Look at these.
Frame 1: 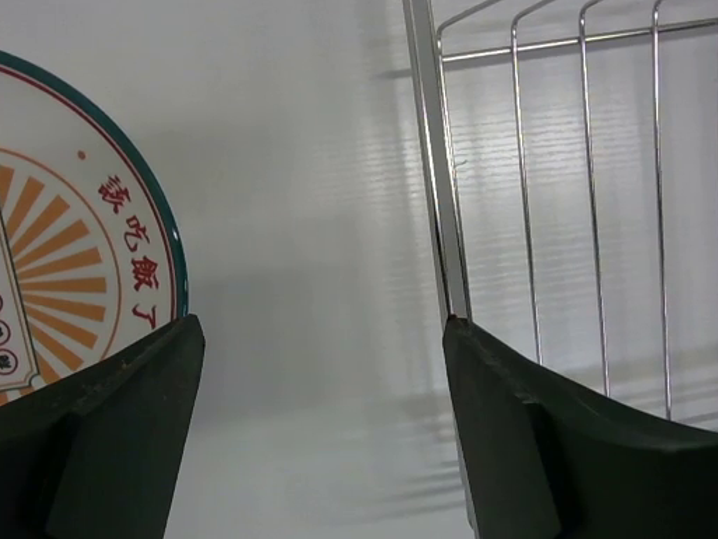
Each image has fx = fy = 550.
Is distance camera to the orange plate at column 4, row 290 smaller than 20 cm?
no
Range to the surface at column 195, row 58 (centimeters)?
Depth: 23.3 cm.
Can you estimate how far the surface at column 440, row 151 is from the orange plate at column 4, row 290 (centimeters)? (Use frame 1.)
About 20.5 cm, straight-line.
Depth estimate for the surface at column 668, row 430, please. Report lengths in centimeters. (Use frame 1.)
The surface at column 668, row 430 sits about 7.4 cm away.
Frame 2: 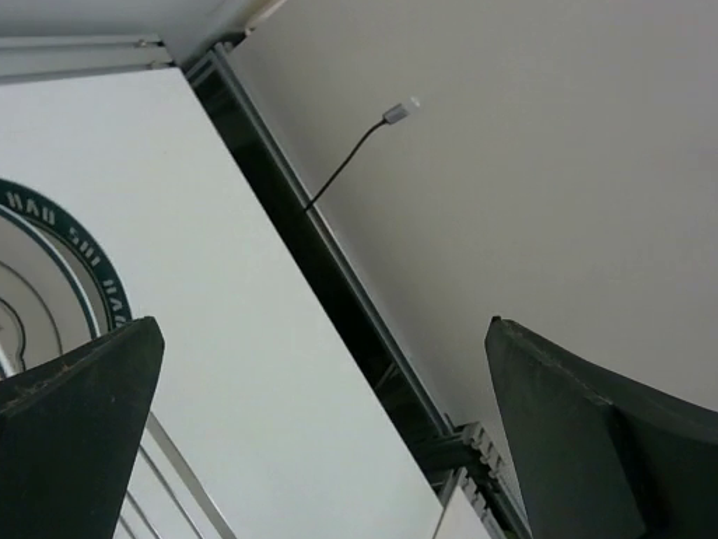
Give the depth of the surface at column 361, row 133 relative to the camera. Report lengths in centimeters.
Approximately 85.0 cm.
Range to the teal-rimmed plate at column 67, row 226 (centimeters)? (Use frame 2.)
About 29.8 cm.
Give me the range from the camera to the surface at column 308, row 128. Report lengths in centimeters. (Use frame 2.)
I'd estimate 88.2 cm.
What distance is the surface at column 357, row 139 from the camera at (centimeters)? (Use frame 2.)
Maybe 85.6 cm.
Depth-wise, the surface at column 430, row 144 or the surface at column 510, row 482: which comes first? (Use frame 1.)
The surface at column 510, row 482 is nearer.
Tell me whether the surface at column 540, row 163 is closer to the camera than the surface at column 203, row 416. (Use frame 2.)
no
